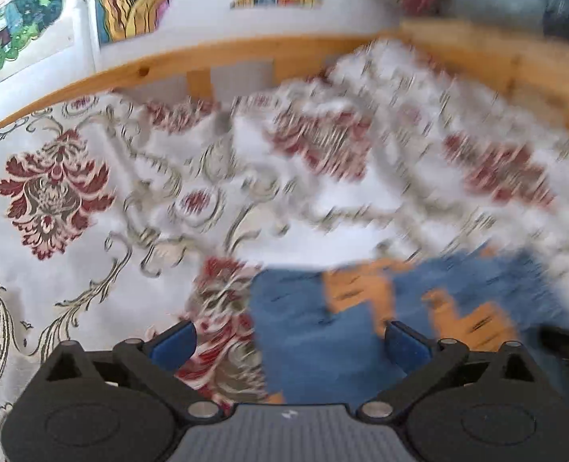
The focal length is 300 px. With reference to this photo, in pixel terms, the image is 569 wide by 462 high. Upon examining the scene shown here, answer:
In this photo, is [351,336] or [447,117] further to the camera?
[447,117]

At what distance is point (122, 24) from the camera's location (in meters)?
0.433

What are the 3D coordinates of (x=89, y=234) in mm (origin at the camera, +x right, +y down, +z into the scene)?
(-202, 0, 260)

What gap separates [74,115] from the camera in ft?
1.091

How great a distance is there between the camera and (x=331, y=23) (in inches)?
24.57

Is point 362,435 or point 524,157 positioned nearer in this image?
point 362,435

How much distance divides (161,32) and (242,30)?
0.597 ft

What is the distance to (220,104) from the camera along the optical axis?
515 mm

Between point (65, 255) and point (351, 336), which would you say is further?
point (65, 255)

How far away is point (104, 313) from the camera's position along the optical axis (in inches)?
7.97

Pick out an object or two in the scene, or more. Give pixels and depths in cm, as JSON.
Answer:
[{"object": "floral bedspread", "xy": [55, 254], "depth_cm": 23.0}]

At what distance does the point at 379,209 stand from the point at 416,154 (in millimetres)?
142

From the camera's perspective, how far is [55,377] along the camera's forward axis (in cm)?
6.1

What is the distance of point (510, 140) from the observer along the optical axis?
359 millimetres

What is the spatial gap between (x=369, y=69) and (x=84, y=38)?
589 mm

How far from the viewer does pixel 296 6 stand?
1.870 feet

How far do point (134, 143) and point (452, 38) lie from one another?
728 mm

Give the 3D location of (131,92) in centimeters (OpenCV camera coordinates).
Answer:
(-29.0, -26.8, 46.7)
